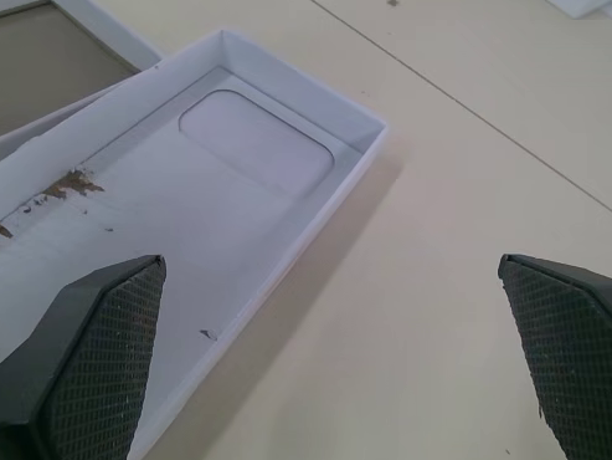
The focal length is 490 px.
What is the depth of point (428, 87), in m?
0.307
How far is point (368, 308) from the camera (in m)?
0.202
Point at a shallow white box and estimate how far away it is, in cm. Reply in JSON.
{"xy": [220, 157], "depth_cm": 23.1}
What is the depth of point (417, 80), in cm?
30.9
